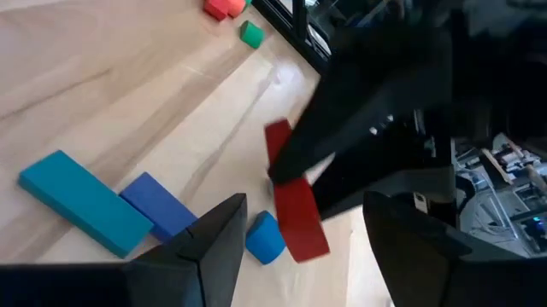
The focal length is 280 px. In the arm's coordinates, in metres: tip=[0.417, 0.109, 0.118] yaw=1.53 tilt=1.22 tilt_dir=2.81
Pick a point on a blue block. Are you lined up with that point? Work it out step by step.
Blue block: pixel (55, 179)
Spot straight below the gripper: (299, 205)
Offset right in the picture ≈ -0.088 m
Offset up in the picture ≈ 0.036 m
Picture right, in the arm's axes = (cos(yaw), sin(yaw)) = (cos(1.53), sin(1.53)) = (0.041, 0.999)
Picture up, in the arm's axes = (-sin(yaw), cos(yaw)) = (-0.999, 0.041)
Move = offset right × picture right + offset up × picture up = -0.088 × (0.041, 0.999) + 0.036 × (-0.999, 0.041) = (-0.040, -0.086) m
Goal = tip + move = (0.417, 0.109) + (-0.040, -0.086) = (0.377, 0.023) m
Distance to move = √((-0.040)² + (-0.086)²) = 0.095 m
Lined up (within 0.02 m)? 0.095 ≥ 0.02, so no
